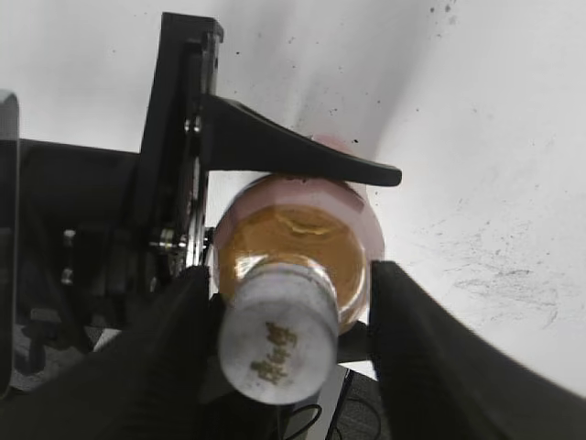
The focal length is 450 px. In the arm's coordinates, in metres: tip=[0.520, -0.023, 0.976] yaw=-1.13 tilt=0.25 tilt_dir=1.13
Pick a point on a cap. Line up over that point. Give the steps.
Cap: pixel (276, 345)
Spot straight below the gripper: (290, 297)
Gap right in the image ≈ 0.001 m
Gap up in the image ≈ 0.003 m
Image right, in the arm's axes = (cos(yaw), sin(yaw)) = (cos(-1.13), sin(-1.13)) = (0.427, -0.904)
Image up, in the arm's axes = (-sin(yaw), cos(yaw)) = (0.904, 0.427)
Move = gap right × image right + gap up × image up = 0.001 × (0.427, -0.904) + 0.003 × (0.904, 0.427) = (0.003, 0.000) m
New position = tip + move = (0.520, -0.023) + (0.003, 0.000) = (0.523, -0.023) m
Distance to move = √(0.003² + 0.000²) = 0.003 m
Lined up already (within 0.02 m)? 0.003 < 0.02, so yes
